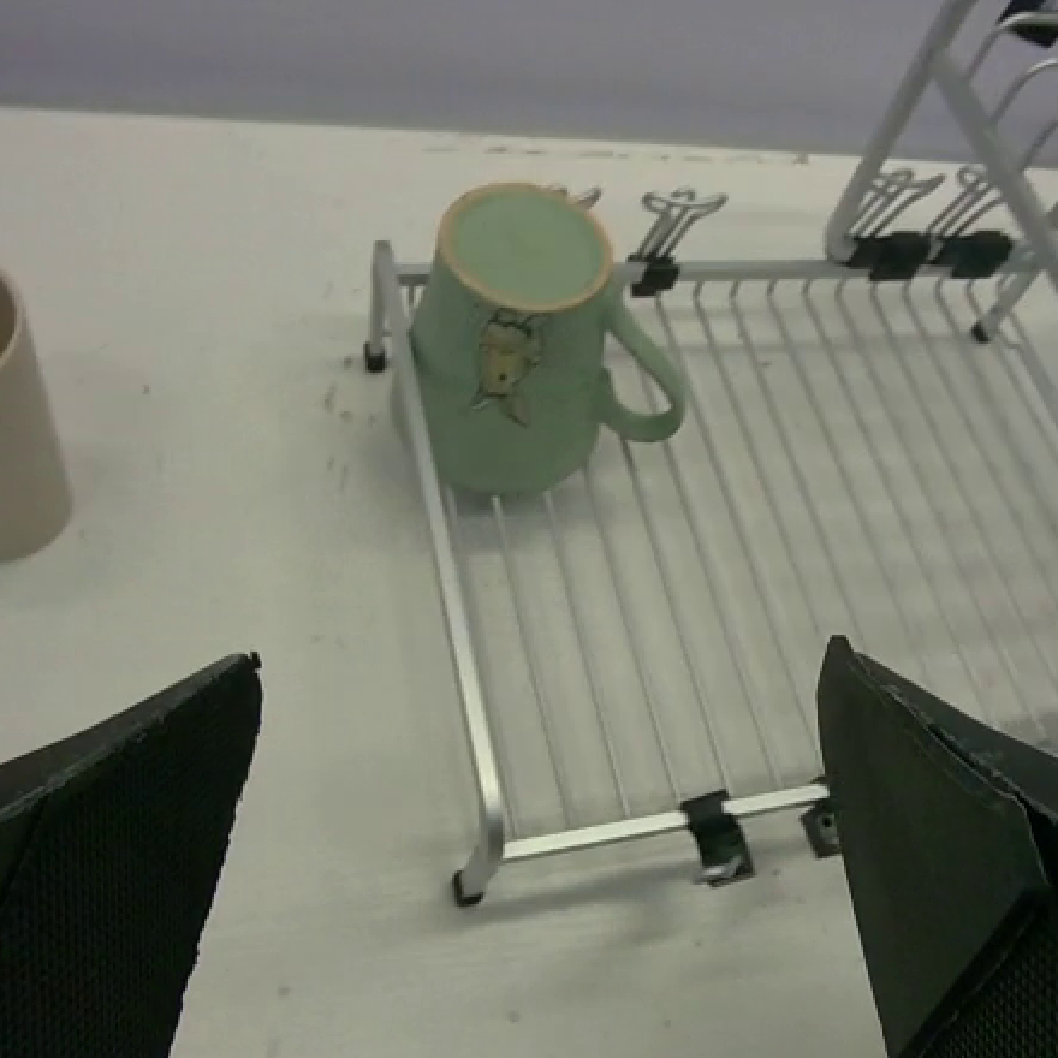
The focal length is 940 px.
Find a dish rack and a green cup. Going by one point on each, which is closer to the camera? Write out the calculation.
Dish rack: pixel (893, 474), depth ≈ 56.8 cm
Green cup: pixel (518, 311), depth ≈ 36.7 cm
Depths: 36.7 < 56.8
Closer: green cup
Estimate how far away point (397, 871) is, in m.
0.402
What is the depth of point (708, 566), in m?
0.508
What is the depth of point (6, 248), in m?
0.519
